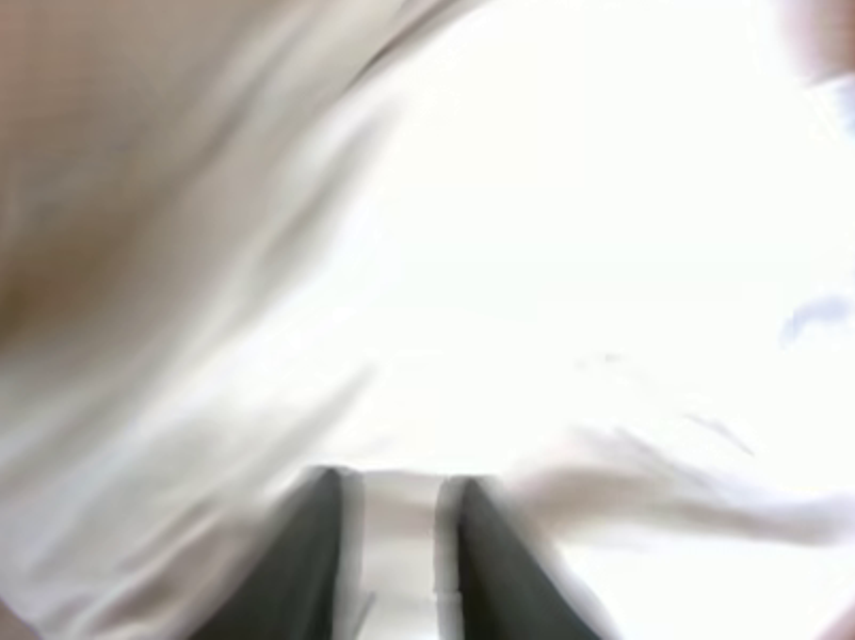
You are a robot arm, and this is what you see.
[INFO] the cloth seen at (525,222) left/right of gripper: right
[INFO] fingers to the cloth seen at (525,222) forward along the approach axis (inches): 5.2
